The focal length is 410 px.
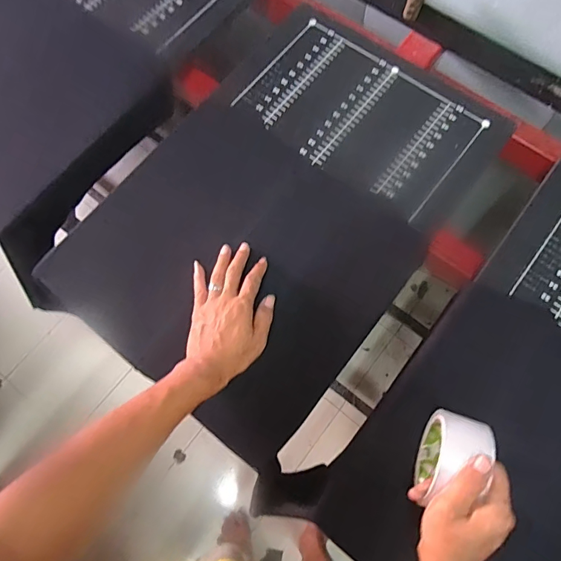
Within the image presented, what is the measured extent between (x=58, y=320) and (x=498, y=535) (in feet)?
4.512

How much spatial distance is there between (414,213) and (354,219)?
8.2 centimetres

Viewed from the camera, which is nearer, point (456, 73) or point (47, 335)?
point (456, 73)

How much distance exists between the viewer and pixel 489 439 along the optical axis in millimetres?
402

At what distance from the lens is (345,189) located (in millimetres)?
574

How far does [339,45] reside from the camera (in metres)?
0.644

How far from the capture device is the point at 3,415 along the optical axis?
4.231ft

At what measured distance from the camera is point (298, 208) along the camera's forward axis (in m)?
0.568

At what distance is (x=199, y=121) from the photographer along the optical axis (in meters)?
0.598

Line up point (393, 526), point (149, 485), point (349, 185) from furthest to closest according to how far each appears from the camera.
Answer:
point (149, 485)
point (349, 185)
point (393, 526)

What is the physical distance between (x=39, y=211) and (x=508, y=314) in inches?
26.28

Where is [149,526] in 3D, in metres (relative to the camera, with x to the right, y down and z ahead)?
(-0.370, 0.695, 1.159)

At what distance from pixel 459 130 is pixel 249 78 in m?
0.322

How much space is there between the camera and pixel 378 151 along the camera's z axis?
59.3 cm

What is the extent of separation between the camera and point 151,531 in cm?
115.7

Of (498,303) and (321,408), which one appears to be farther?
(321,408)

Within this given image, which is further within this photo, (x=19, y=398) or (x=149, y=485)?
(x=19, y=398)

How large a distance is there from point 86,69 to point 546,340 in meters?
0.957

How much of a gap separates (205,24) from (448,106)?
1.341ft

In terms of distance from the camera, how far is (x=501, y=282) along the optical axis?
531 millimetres

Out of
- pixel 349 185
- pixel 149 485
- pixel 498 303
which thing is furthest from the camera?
pixel 149 485

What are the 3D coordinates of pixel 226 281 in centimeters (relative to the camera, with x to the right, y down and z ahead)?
(-6.7, 0.1, 51.0)

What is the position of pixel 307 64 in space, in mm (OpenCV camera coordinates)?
(42, -335, 636)
